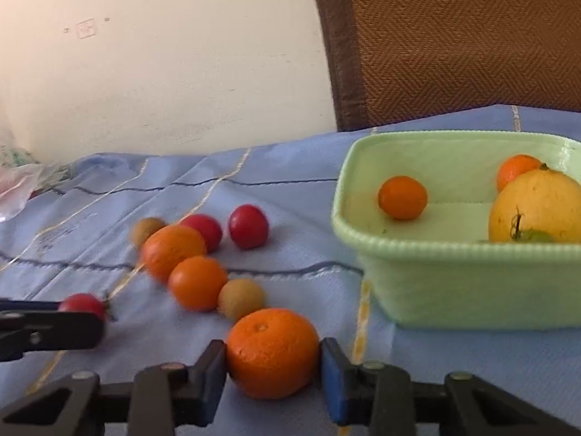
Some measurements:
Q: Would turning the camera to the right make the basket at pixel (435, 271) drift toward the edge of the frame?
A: No
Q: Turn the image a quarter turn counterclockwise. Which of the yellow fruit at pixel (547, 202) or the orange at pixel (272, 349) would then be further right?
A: The orange
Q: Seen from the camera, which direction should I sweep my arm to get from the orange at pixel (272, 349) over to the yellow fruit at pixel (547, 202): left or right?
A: Right
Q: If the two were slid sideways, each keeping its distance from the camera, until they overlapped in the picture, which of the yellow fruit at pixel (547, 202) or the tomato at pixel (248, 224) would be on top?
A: The yellow fruit
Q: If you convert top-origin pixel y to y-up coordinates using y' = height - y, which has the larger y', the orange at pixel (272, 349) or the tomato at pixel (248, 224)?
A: The tomato
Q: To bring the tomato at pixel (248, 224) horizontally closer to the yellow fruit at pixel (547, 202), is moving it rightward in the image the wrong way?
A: No
